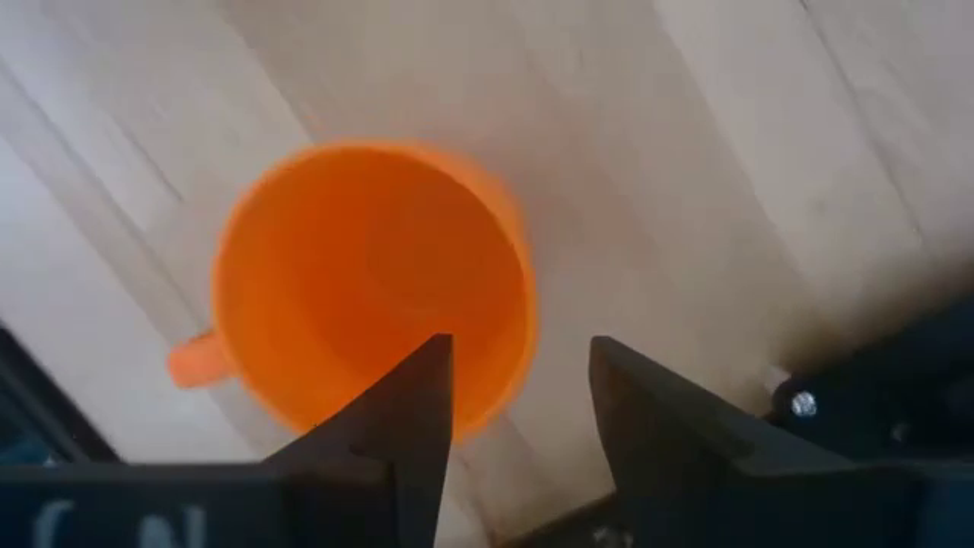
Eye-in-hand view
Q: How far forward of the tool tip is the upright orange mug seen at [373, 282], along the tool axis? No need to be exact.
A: 10 centimetres
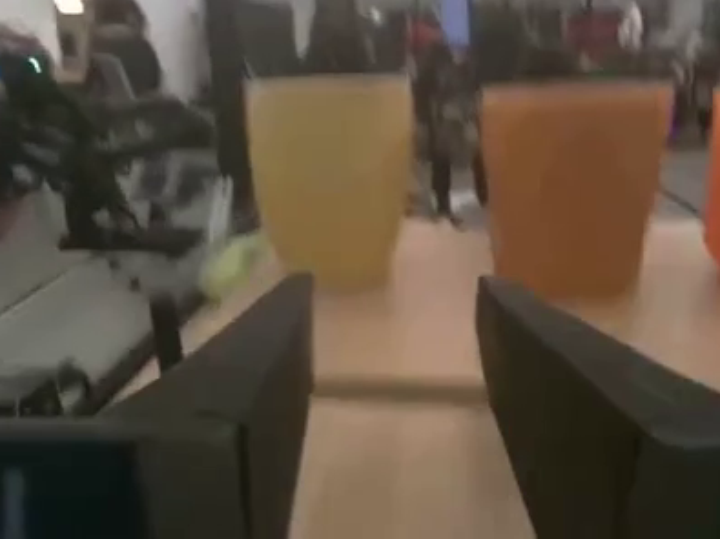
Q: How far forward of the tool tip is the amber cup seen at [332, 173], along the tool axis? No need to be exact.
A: 18 centimetres
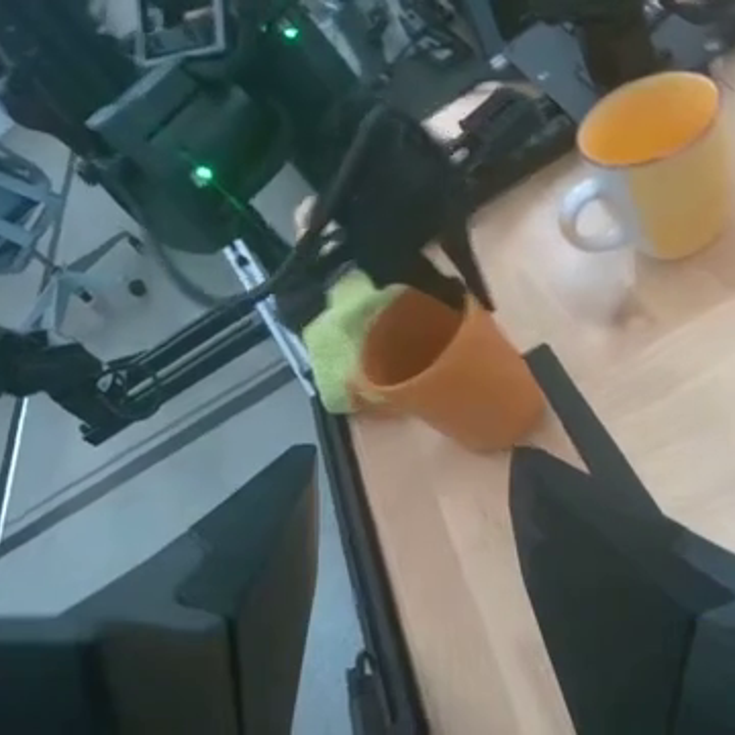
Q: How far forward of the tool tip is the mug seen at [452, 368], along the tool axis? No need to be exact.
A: 26 centimetres
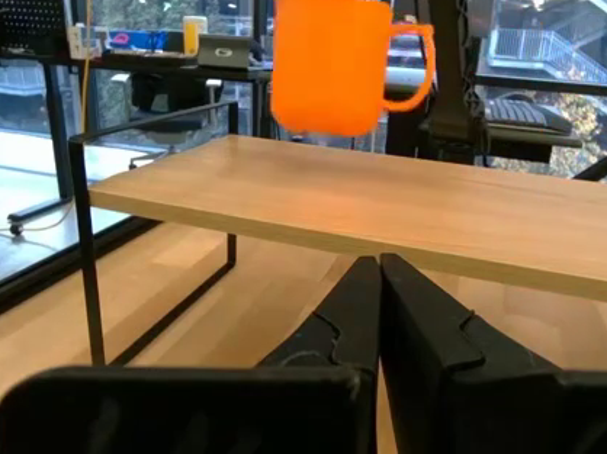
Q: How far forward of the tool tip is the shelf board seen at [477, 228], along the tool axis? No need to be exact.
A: 16 centimetres
